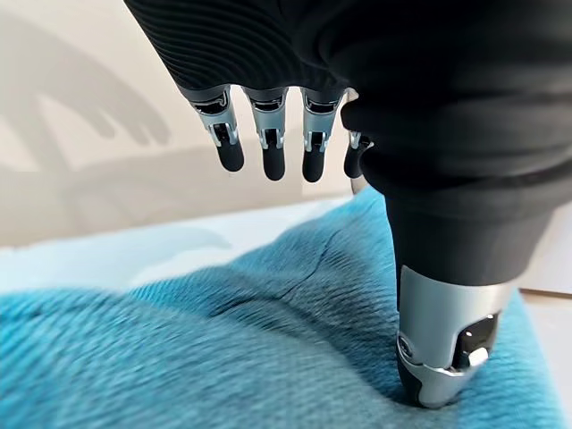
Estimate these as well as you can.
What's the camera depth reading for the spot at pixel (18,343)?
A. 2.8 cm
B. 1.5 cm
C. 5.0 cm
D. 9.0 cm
D.

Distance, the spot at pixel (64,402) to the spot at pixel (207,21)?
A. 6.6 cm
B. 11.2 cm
B.

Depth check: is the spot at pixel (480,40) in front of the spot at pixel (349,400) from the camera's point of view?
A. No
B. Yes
B.

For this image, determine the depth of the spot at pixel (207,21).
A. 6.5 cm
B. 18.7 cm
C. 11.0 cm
A.

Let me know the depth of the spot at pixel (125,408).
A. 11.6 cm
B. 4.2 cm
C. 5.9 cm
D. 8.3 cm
D.

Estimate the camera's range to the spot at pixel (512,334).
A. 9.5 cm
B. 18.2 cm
A.

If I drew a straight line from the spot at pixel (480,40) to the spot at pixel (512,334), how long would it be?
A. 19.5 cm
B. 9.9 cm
B.

